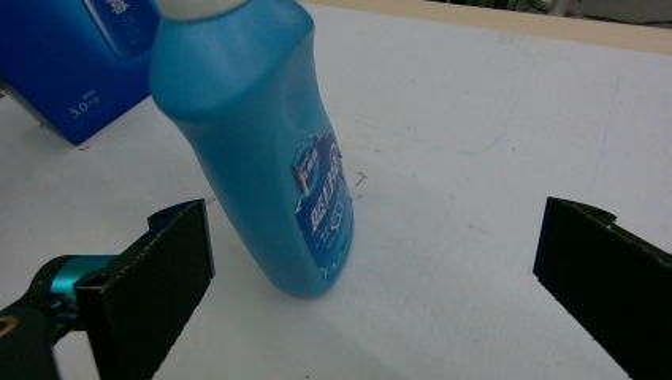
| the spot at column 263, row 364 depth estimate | 20.8 cm. |
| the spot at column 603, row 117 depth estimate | 28.7 cm. |
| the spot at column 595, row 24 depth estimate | 40.5 cm. |
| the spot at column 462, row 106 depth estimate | 32.2 cm. |
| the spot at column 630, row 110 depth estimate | 28.8 cm. |
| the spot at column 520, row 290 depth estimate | 21.2 cm. |
